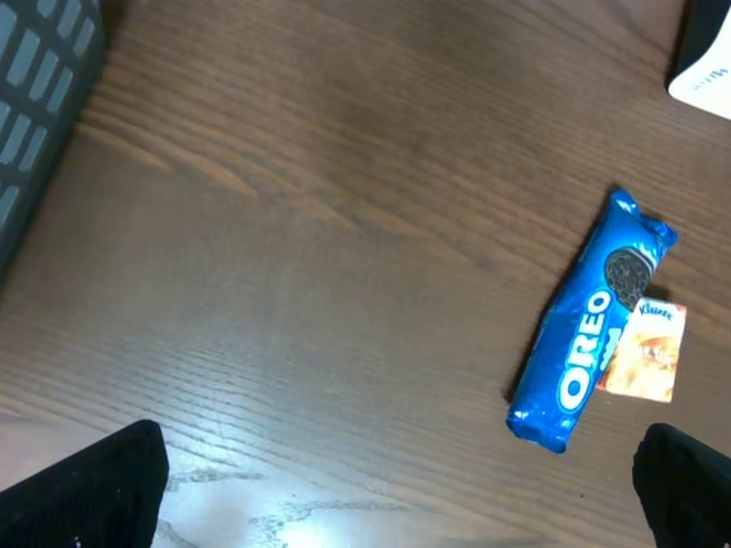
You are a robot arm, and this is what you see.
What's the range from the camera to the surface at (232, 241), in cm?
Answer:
34.9 cm
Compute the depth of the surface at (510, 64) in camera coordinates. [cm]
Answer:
37.2 cm
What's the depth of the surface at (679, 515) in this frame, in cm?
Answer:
7.8 cm
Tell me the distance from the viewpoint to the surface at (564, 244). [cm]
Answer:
37.3 cm
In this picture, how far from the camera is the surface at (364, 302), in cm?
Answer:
35.7 cm
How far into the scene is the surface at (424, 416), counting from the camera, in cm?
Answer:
35.9 cm
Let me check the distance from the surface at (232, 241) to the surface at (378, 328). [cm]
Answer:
11.9 cm
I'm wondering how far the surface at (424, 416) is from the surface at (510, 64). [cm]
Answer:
27.4 cm
